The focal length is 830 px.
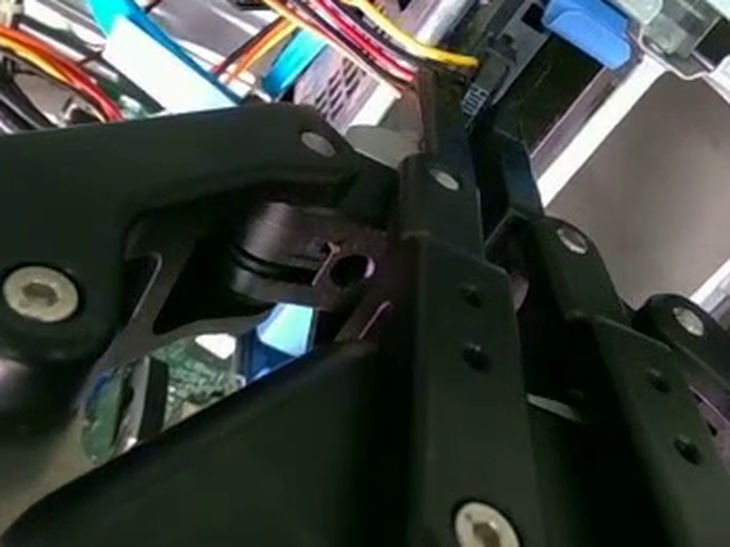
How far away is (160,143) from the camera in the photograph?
0.316ft

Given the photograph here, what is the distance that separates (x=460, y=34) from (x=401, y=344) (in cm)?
9.3

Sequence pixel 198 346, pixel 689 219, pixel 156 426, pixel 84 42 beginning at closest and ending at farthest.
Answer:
pixel 689 219
pixel 84 42
pixel 156 426
pixel 198 346

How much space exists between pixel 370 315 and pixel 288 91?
6.25 inches

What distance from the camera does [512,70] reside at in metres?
0.158

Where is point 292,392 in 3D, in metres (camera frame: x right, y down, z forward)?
(-0.007, 0.011, 0.080)

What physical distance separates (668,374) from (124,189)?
6.4 cm

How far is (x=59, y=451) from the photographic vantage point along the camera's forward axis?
0.242ft

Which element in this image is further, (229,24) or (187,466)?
(229,24)

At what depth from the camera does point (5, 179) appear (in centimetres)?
8.1

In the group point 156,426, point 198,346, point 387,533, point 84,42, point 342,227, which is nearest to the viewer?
point 387,533

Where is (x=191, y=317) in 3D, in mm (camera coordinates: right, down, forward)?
(-23, 6, 112)

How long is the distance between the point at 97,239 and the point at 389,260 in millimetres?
37

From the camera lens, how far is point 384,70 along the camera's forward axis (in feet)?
0.547

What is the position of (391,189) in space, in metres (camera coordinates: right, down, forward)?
(0.004, -0.012, 0.121)

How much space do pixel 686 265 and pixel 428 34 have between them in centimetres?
9.6

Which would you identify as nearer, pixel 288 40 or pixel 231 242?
pixel 231 242

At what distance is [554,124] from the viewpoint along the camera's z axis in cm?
16.8

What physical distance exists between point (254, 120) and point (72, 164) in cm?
2.9

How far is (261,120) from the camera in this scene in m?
0.110

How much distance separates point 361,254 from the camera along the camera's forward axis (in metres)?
0.118

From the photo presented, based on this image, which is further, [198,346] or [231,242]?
[198,346]

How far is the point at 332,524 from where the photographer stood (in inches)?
2.76
